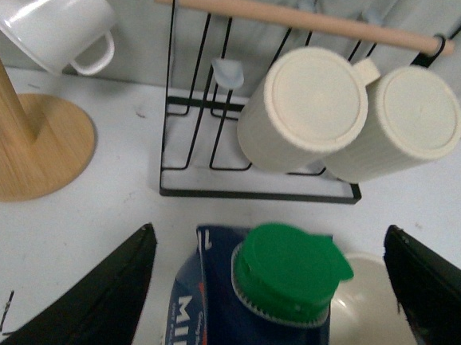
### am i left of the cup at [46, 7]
No.

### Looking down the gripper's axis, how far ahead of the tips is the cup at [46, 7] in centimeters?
Still 15.2 centimeters.

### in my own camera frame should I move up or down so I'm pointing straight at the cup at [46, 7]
The gripper should go up.

